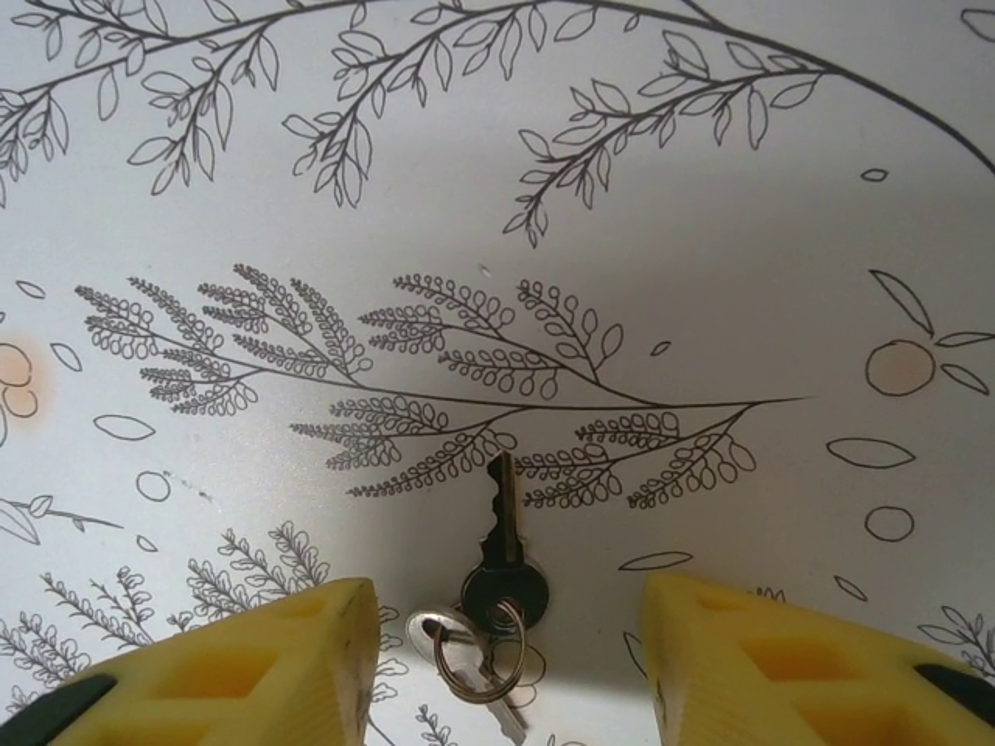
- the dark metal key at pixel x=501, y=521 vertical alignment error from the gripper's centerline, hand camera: 1 cm up
